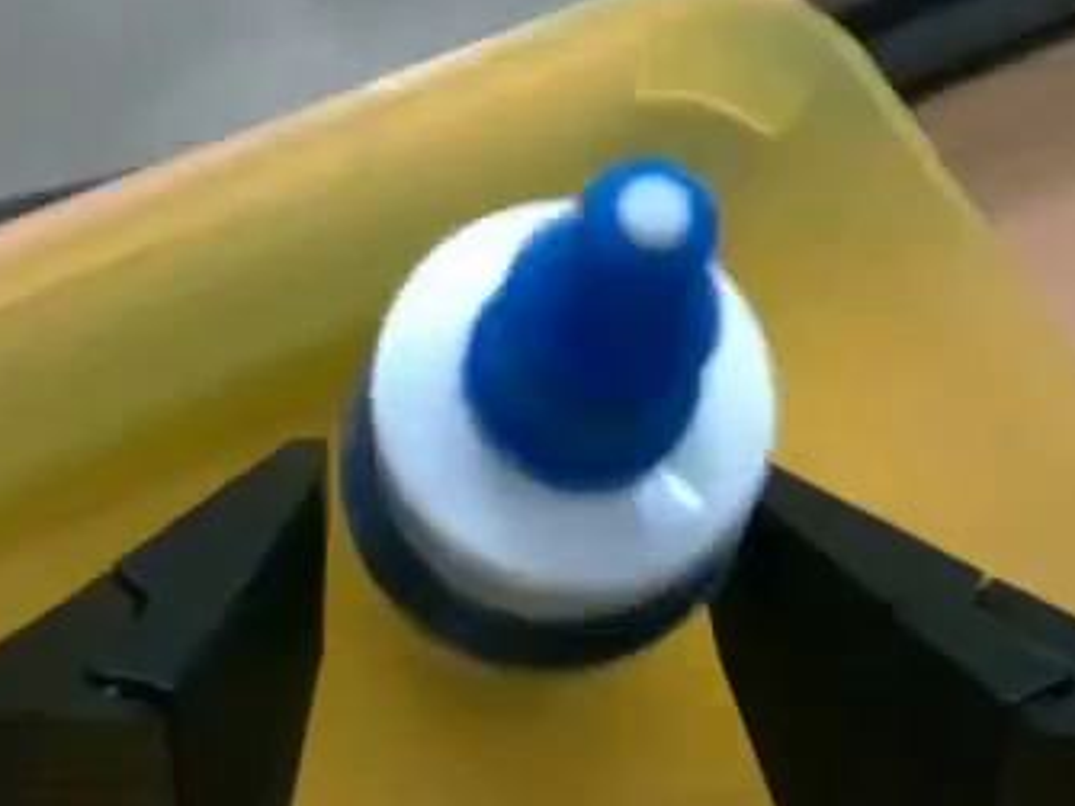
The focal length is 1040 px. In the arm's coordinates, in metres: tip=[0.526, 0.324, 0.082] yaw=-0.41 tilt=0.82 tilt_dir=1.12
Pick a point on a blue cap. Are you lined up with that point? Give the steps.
Blue cap: at (566, 412)
Spot straight below the gripper: (534, 500)
Gap right in the picture ≈ -0.004 m
Gap up in the picture ≈ -0.007 m (measured parallel to the ground, though from here the point appears above the landing spot)
Picture right, in the arm's axes = (cos(yaw), sin(yaw)) = (cos(-0.41), sin(-0.41)) = (0.917, -0.399)
Picture up, in the arm's axes = (-sin(yaw), cos(yaw)) = (0.399, 0.917)
Move = gap right × picture right + gap up × picture up = -0.004 × (0.917, -0.399) + (-0.007) × (0.399, 0.917) = (-0.006, -0.005) m
New position = tip + move = (0.526, 0.324) + (-0.006, -0.005) = (0.520, 0.319) m
Length of the move = √((-0.006)² + (-0.005)²) = 0.008 m
Lined up (within 0.02 m)? 0.008 < 0.02, so yes
